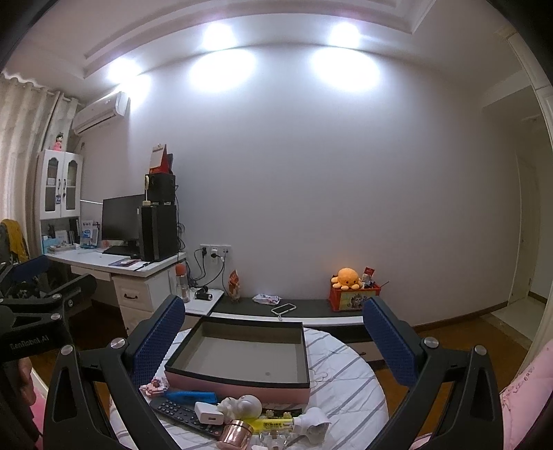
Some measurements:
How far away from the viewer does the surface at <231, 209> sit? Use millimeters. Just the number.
1470

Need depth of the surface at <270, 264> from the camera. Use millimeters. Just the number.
1500

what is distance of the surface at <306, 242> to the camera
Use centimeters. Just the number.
146

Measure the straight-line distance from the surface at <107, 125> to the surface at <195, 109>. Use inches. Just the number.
43

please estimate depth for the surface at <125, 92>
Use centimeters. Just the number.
135

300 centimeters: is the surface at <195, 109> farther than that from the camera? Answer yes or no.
No.

